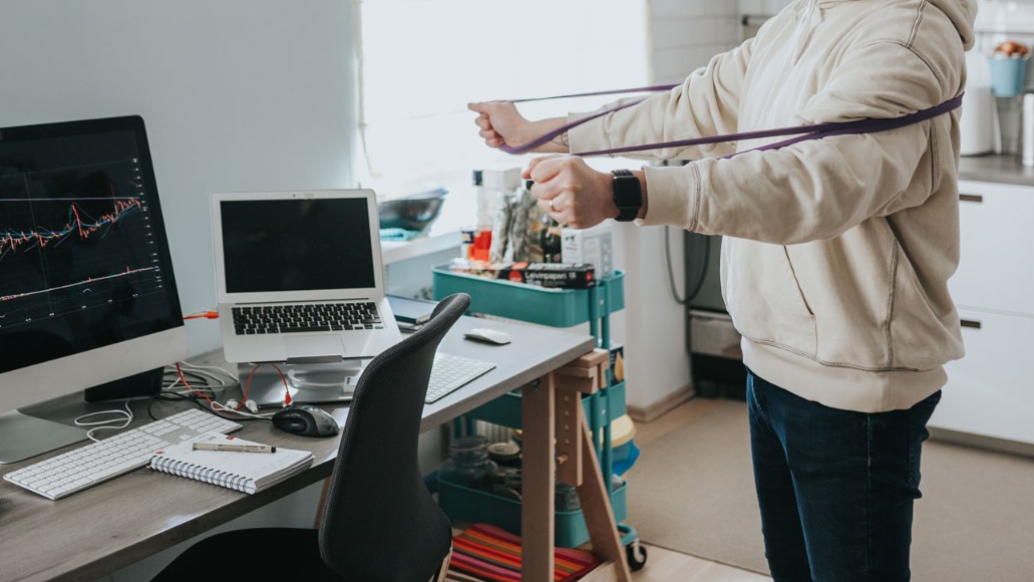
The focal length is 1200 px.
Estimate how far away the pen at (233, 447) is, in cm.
190.8
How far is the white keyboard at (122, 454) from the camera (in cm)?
189.5
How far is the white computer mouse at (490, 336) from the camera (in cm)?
259.5
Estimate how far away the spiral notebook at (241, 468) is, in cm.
183.2
